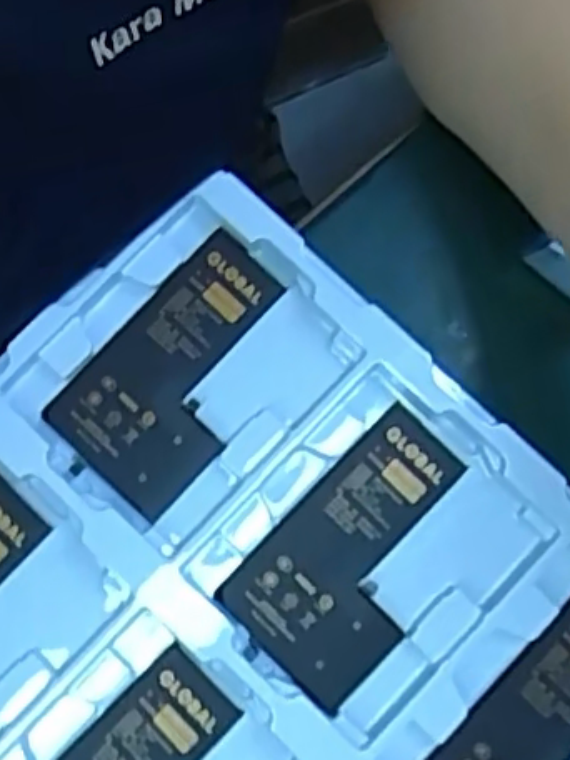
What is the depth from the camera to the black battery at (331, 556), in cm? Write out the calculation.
Opposite edges: (457, 456), (269, 657)
Actual size parallel to the image plane ≈ 10.9 cm
Apparent size = √((457 − 269)² + (657 − 456)²) = 275 px
Focal length ≈ 960 px
Depth = focal length × actual size / apparent size = 960 × 10.9 / 275 = 38.1 cm
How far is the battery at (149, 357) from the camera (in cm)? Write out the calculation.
Opposite edges: (276, 279), (93, 471)
Actual size parallel to the image plane ≈ 10.9 cm
Apparent size = √((276 − 93)² + (471 − 279)²) = 265 px
Depth = focal length × actual size / apparent size = 960 × 10.9 / 265 = 39.5 cm
